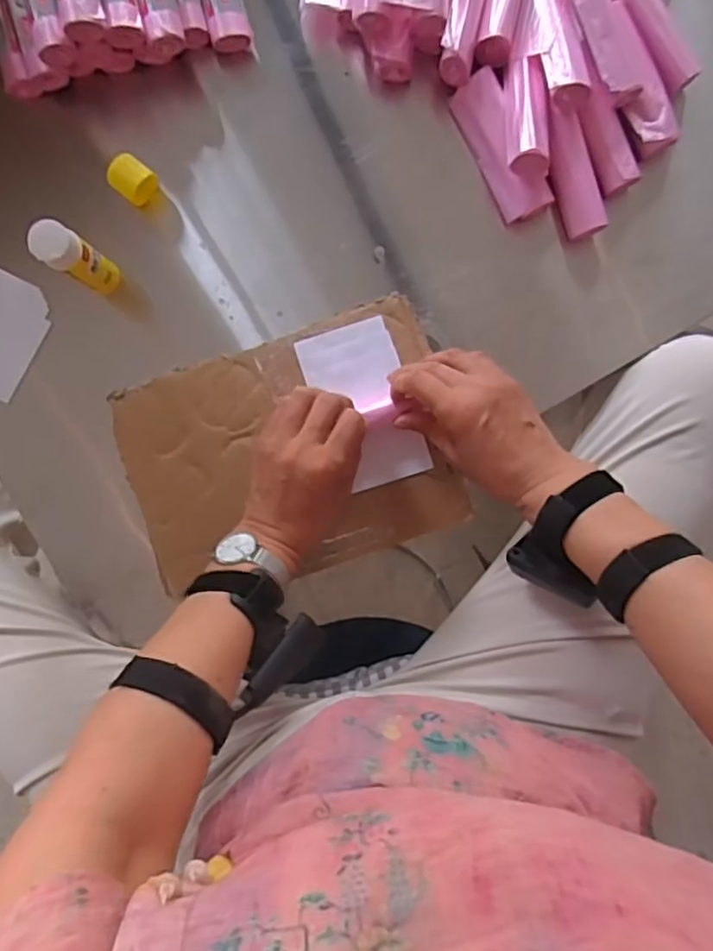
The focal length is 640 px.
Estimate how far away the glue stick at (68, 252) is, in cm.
51.2
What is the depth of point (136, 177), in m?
0.527
